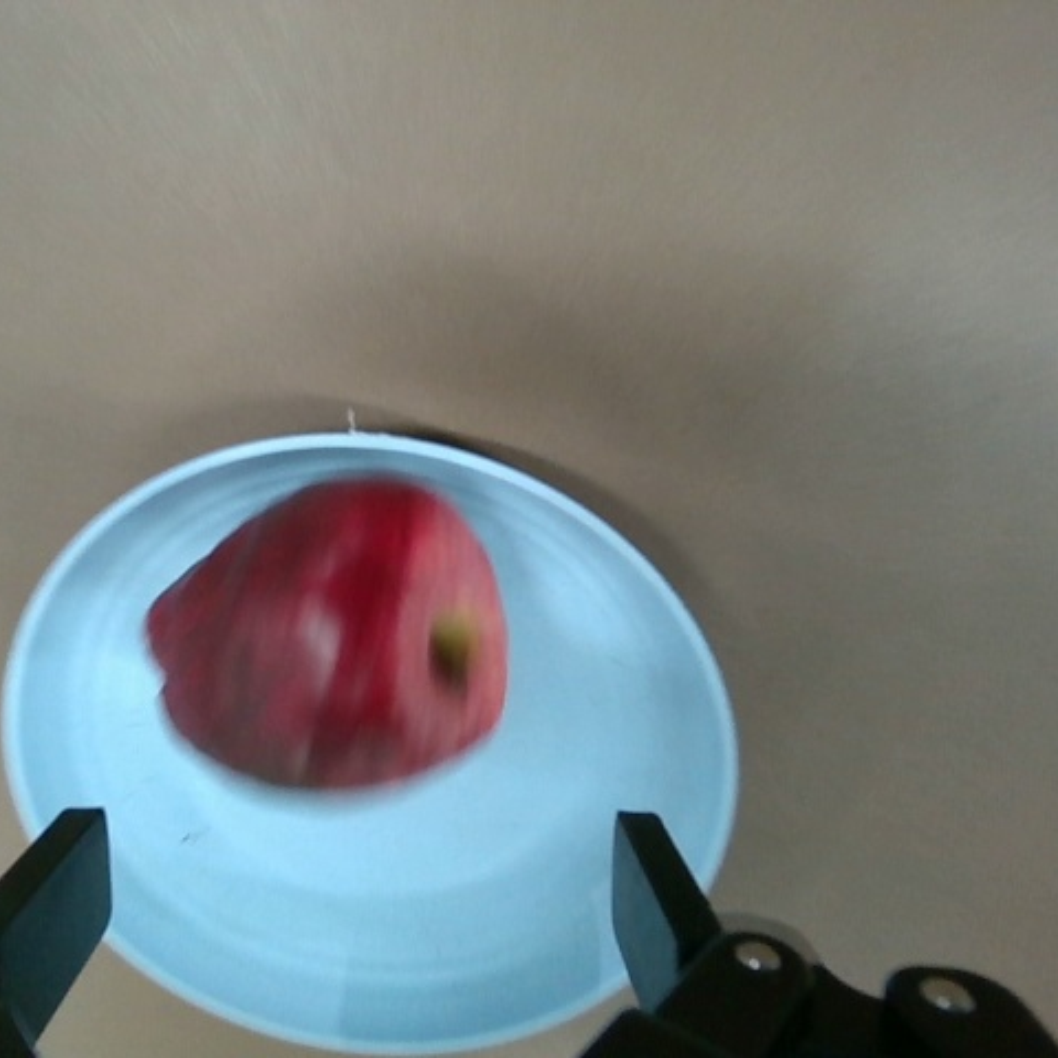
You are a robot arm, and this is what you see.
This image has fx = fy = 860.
check: width of the dark red apple at [331, 640] < 18 centimetres? Answer: Yes
hey which is further back, the dark red apple at [331, 640] or the light blue plate at [362, 946] Answer: The light blue plate
